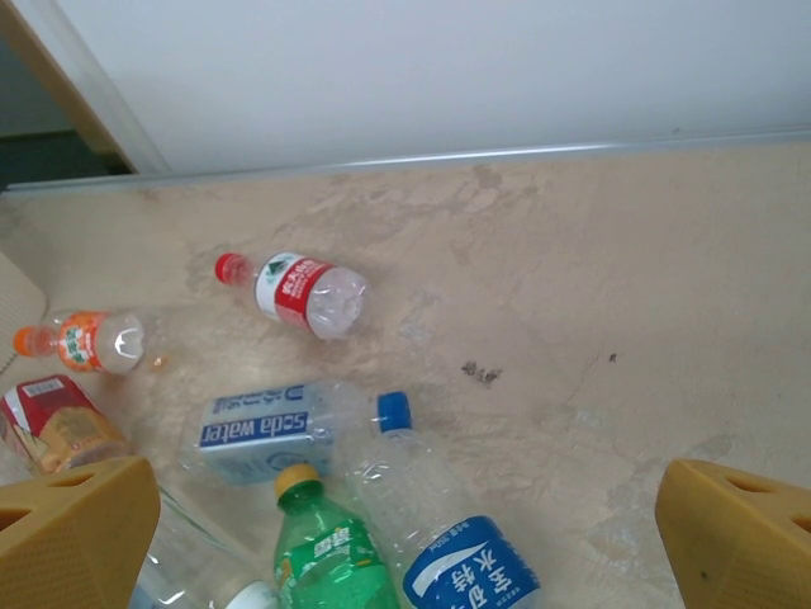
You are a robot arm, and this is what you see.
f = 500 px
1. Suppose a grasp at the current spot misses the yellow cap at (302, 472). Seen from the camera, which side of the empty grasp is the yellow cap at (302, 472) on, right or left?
left
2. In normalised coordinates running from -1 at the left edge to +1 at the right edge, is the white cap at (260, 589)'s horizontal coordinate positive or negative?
negative
